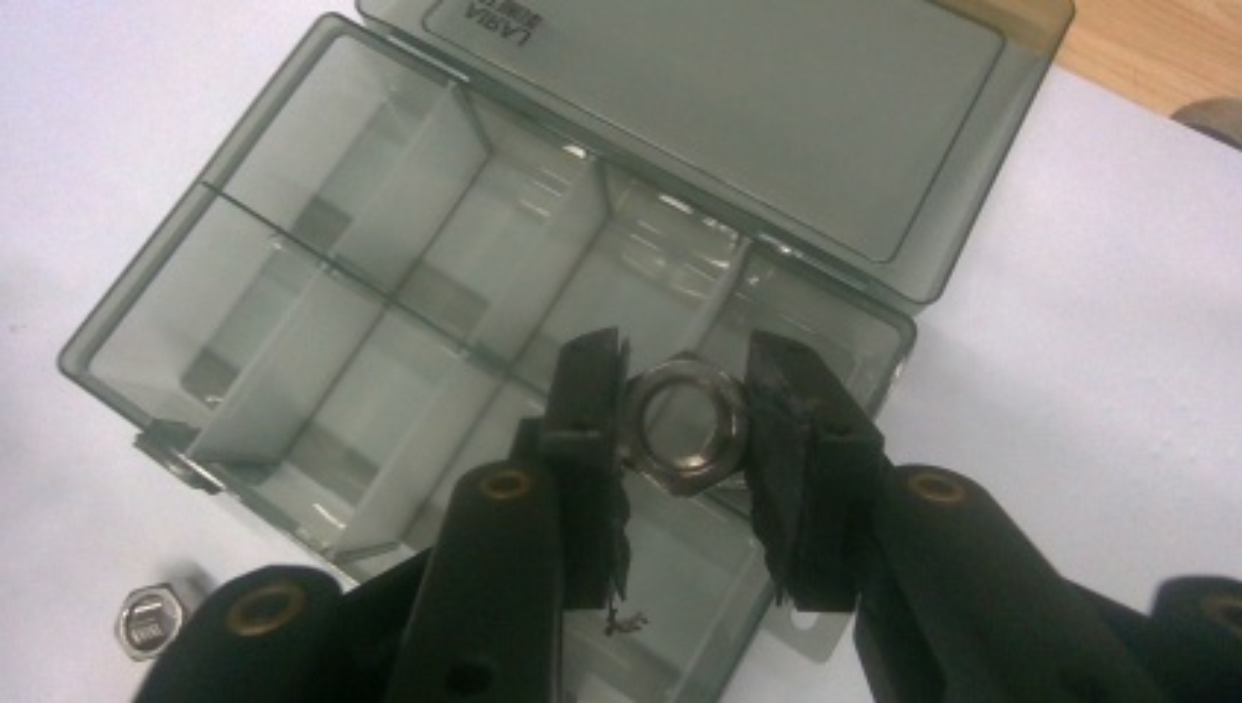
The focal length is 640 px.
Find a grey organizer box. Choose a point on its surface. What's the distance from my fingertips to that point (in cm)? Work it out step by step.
Where the fingertips would meet: at (670, 387), depth: about 11.2 cm
Grey organizer box: at (505, 177), depth: about 21.9 cm
Forward = object depth - fingertip depth = 21.9 - 11.2 = 10.7 cm
Right of the fingertips: about -4.8 cm
Down from the fingertips: about -6.6 cm
Total distance = sqrt(forward^2 + right^2 + down^2) = sqrt(10.7^2 + (-4.8)^2 + (-6.6)^2) = 13.5 cm
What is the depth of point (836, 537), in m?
0.07
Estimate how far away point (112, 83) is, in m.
0.24
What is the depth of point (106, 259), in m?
0.23
